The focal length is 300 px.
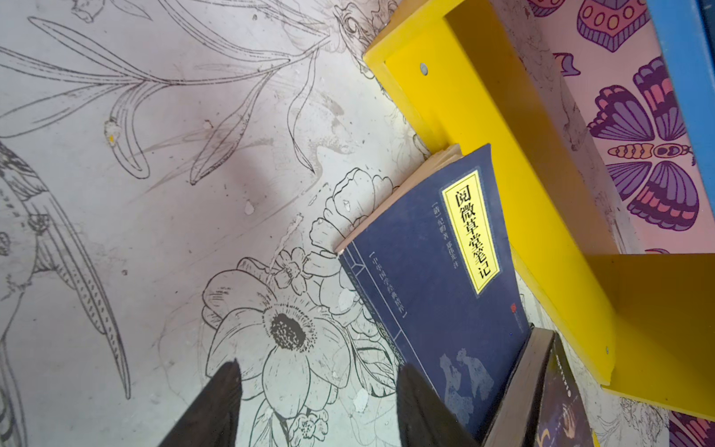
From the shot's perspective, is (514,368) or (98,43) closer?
(98,43)

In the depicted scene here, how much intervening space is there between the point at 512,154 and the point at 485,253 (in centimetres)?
12.9

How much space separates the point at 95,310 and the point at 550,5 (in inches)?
24.50

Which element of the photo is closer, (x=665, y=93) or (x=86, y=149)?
(x=86, y=149)

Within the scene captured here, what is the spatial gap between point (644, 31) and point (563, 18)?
100 millimetres

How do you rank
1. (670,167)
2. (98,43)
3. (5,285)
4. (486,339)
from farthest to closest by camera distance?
(670,167), (486,339), (98,43), (5,285)

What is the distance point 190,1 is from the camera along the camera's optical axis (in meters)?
0.140

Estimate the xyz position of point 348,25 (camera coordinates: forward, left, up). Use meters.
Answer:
(0.213, 0.008, 0.135)

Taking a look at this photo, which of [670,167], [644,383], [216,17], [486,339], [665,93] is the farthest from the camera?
[670,167]

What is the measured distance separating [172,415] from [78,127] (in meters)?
0.120

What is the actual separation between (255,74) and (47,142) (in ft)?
0.330

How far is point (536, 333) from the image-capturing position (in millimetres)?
307

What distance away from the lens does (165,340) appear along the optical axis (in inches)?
4.80

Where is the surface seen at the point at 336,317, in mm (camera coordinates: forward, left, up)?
(183, 14, -53)

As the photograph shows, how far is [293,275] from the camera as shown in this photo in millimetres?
165

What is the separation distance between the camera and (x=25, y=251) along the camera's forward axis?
94 millimetres

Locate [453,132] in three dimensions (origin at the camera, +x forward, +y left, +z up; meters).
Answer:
(0.267, -0.080, 0.074)

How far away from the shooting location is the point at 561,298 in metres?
0.372

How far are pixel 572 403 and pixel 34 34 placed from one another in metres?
0.437

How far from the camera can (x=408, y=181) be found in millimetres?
228

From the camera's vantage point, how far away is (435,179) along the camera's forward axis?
0.216m

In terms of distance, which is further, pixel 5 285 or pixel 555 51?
pixel 555 51

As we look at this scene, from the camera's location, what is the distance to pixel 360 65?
217 mm
